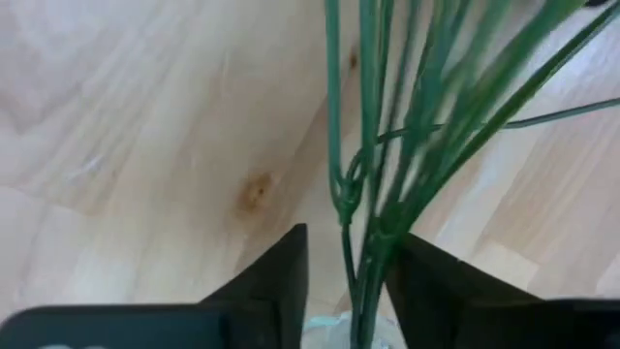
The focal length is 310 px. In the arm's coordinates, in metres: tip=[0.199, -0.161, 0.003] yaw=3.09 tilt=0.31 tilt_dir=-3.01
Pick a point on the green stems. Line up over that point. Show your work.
Green stems: at (373, 194)
Where the gripper would land: (331, 221)
Gap right in the picture ≈ 0.012 m
Gap up in the picture ≈ 0.012 m
Picture right, in the arm's axes = (cos(yaw), sin(yaw)) = (cos(3.09), sin(3.09)) = (-0.999, 0.052)
Picture up, in the arm's axes = (-sin(yaw), cos(yaw)) = (-0.052, -0.999)
Move = gap right * picture right + gap up * picture up = 0.012 * (-0.999, 0.052) + 0.012 * (-0.052, -0.999) = (-0.013, -0.011) m
Target = tip + move = (0.199, -0.161) + (-0.013, -0.011) = (0.186, -0.172) m
Length of the move = sqrt((-0.013)^2 + (-0.011)^2) = 0.017 m
Lined up to begin with (within 0.02 m)? 0.017 < 0.02, so yes
